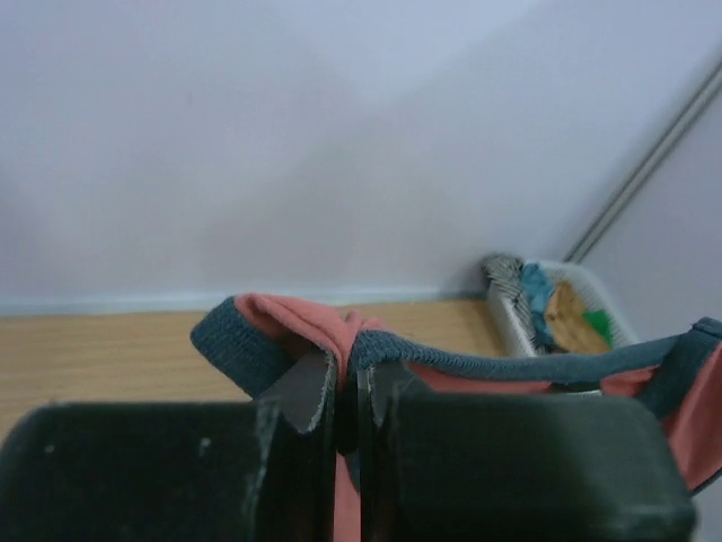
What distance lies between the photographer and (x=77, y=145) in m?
0.564

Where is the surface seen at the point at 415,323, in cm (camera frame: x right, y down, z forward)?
(10.8, 10.1, 89.8)

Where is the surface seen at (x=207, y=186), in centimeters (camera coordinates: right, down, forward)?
(-23.0, -12.8, 65.5)

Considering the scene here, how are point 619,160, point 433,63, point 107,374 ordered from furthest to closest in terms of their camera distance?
point 619,160, point 107,374, point 433,63

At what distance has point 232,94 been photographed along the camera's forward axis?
0.566 m

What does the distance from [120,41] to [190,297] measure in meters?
0.443

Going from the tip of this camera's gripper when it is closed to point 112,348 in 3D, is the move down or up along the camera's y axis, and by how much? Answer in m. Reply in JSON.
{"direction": "down", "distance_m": 0.103}

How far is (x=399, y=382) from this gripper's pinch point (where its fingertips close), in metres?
0.059

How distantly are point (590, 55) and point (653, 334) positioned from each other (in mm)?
534

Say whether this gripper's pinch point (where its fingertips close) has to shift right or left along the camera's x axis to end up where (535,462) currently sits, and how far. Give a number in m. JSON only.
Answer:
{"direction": "right", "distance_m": 0.016}

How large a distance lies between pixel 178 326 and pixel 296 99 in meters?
0.438

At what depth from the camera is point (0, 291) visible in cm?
70.6

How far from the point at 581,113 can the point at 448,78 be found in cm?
25.8

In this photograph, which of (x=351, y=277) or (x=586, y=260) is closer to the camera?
(x=351, y=277)

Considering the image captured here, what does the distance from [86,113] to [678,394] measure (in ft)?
2.116

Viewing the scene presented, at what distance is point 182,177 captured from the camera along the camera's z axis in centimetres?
63.4

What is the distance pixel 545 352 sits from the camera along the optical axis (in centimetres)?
83.3

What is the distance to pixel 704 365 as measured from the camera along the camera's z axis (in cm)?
21.3

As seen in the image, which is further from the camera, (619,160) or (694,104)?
(619,160)

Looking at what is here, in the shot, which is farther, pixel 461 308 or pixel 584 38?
pixel 461 308

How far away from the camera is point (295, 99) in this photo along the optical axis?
1.938ft

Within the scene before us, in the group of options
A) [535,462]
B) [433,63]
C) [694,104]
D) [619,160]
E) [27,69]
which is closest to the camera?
[535,462]

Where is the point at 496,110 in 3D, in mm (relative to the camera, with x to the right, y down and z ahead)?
(208, -251, 679)

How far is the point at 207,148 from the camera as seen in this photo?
0.612 meters

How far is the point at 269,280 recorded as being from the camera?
2.733 ft

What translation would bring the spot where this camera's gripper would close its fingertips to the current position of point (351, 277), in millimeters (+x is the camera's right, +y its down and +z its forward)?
(-18, -11, 733)
